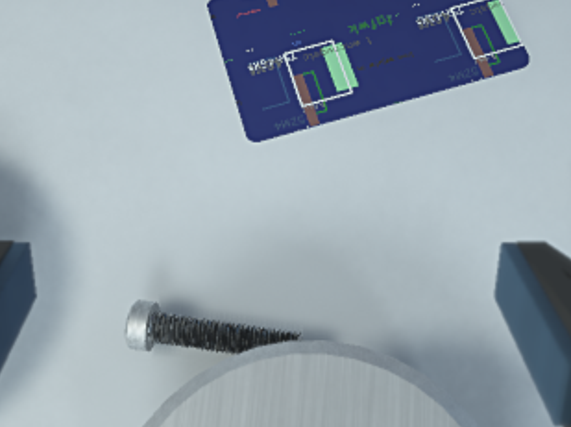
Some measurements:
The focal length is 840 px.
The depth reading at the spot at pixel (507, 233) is 22cm.
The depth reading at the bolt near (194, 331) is 21cm.
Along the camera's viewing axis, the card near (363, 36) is 25cm out.
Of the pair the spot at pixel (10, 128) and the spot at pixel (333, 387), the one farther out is the spot at pixel (10, 128).
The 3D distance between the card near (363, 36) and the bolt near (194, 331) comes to 10cm.
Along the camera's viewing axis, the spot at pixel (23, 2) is 27cm out.
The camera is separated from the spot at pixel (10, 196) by 24cm.
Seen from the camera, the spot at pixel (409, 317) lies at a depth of 22cm.
